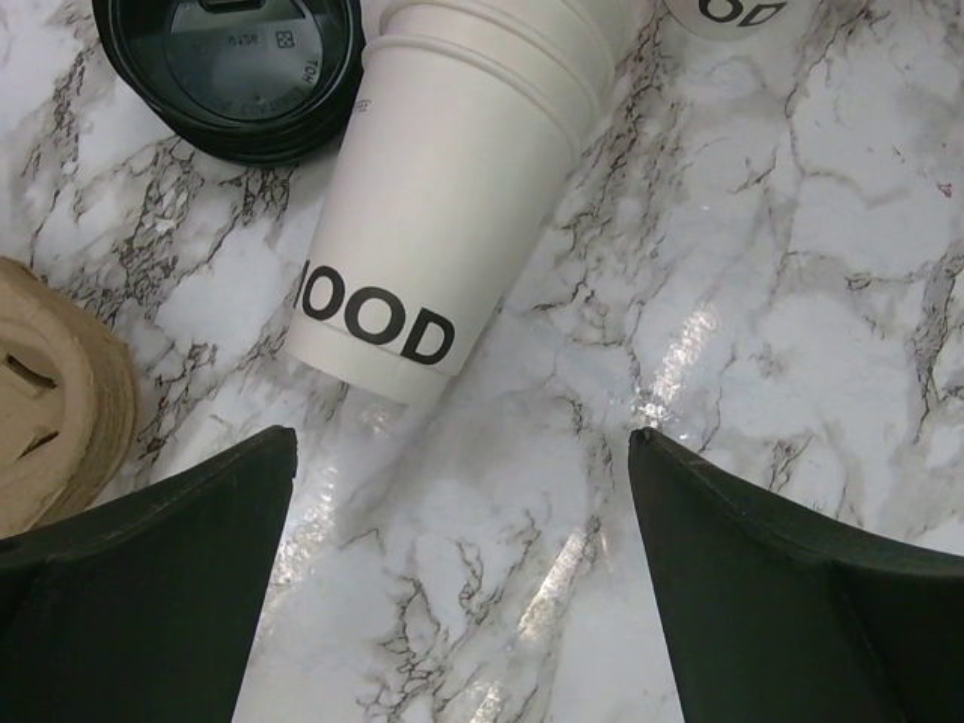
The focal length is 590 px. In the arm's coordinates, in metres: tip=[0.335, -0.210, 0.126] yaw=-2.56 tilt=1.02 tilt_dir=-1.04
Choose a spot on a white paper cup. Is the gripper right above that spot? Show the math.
White paper cup: pixel (457, 158)
Spot straight below the gripper: (452, 447)
Gap right in the image ≈ 0.000 m
Gap up in the image ≈ 0.090 m
Image right, in the arm's axes = (cos(yaw), sin(yaw)) = (cos(-2.56), sin(-2.56)) = (-0.836, -0.549)
Image up, in the arm's axes = (-sin(yaw), cos(yaw)) = (0.549, -0.836)
Move = gap right · image right + gap up · image up = 0.000 · (-0.836, -0.549) + 0.090 · (0.549, -0.836) = (0.049, -0.075) m
Goal = tip + move = (0.335, -0.210) + (0.049, -0.075) = (0.384, -0.285) m
Distance to move = √(0.049² + (-0.075)²) = 0.090 m
Lined up (within 0.02 m)? 0.090 ≥ 0.02, so no
